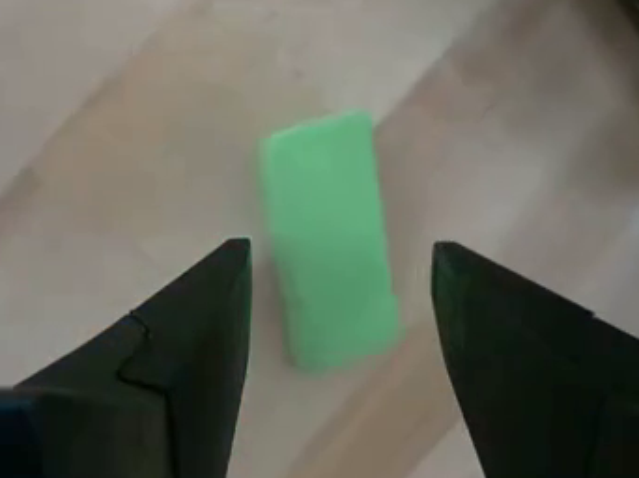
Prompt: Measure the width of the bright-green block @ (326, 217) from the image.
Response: approx. 0.9 in

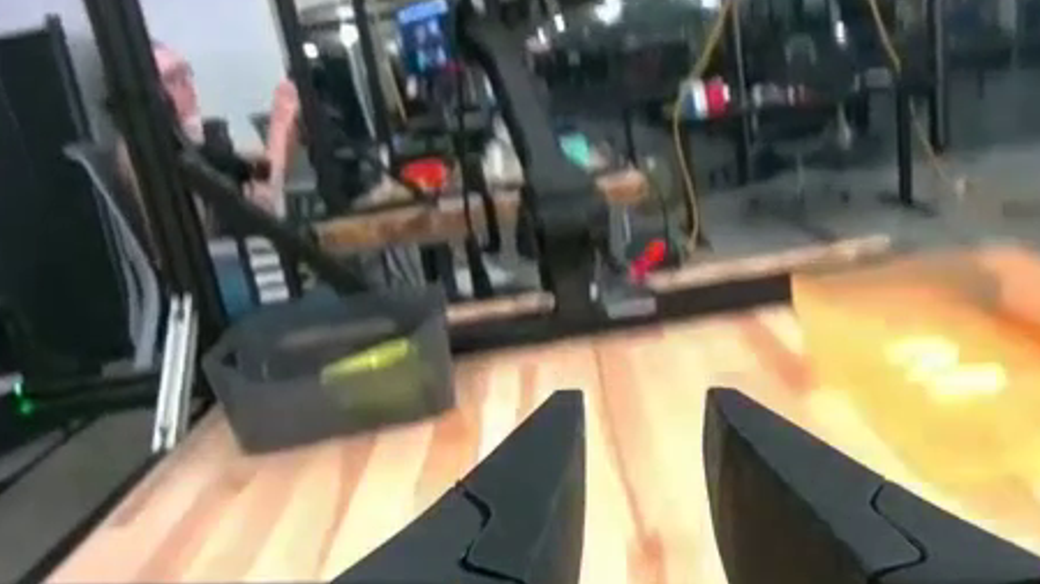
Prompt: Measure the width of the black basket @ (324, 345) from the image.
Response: approx. 7.2 in

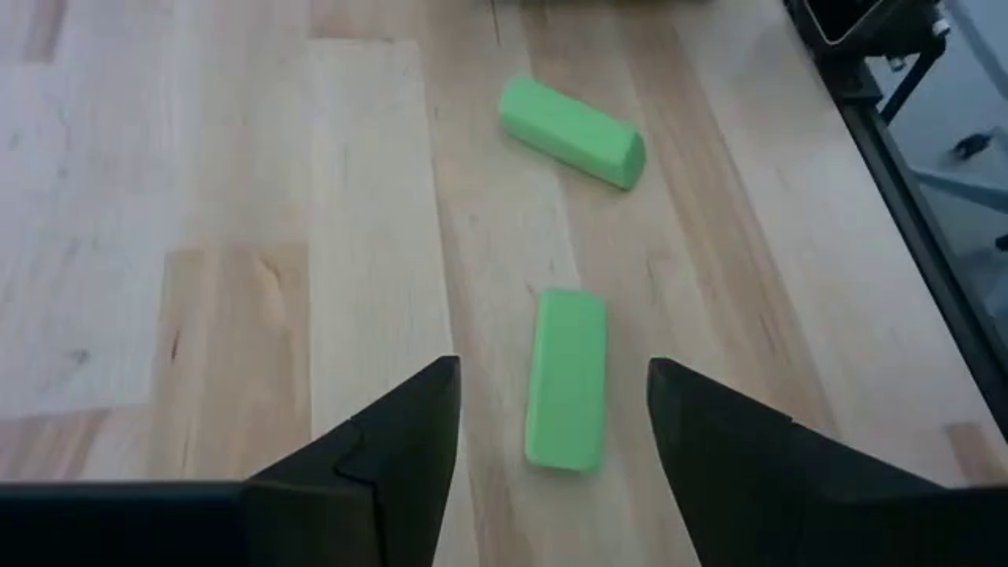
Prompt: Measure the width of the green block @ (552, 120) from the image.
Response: approx. 0.9 in

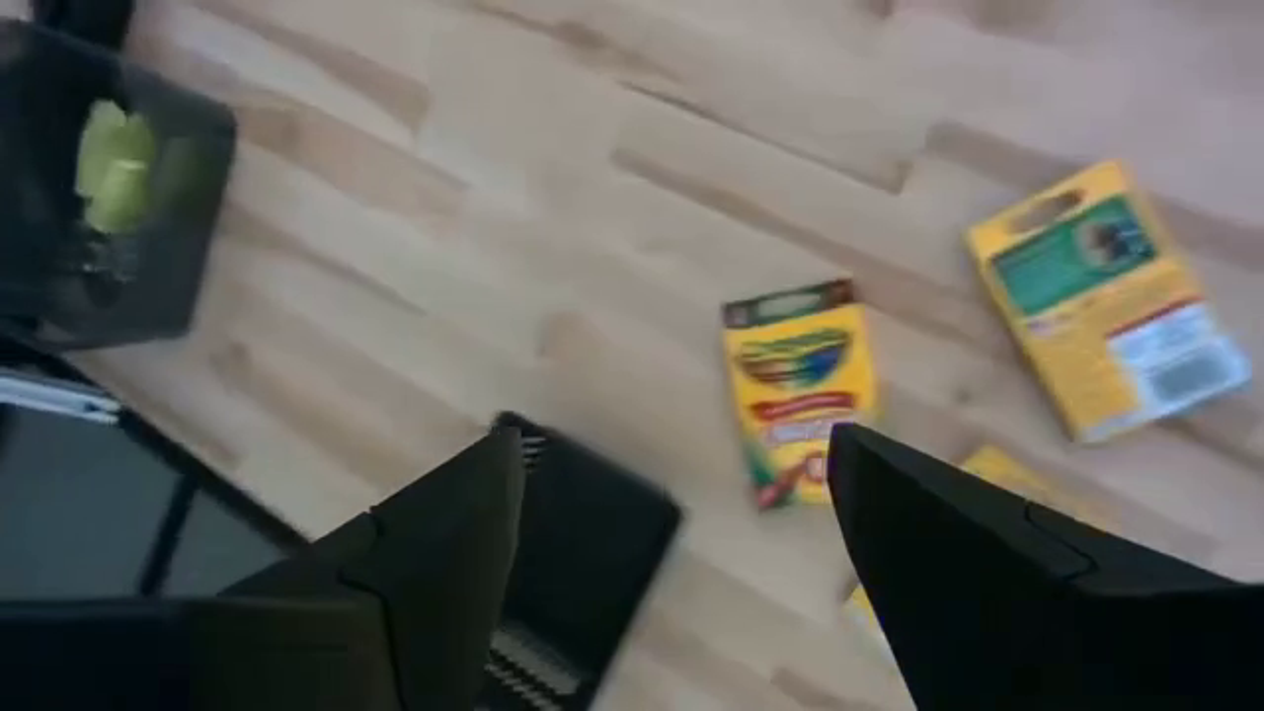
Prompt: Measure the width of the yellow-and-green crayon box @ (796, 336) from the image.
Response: approx. 2.8 in

